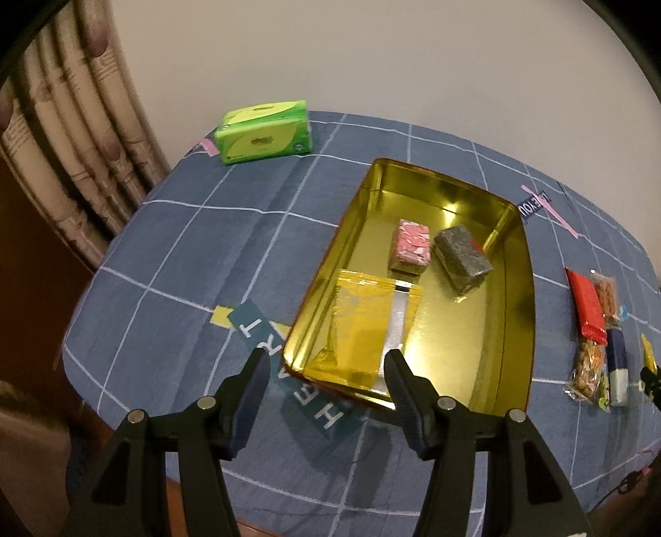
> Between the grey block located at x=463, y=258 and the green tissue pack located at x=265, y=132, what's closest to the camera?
grey block
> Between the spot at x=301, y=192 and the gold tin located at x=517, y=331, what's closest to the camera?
gold tin located at x=517, y=331
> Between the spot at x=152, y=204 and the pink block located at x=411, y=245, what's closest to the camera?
pink block located at x=411, y=245
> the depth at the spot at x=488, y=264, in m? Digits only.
0.203
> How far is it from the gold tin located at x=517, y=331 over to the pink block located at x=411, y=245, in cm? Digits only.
12.5
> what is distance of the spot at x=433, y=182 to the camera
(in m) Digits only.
0.248
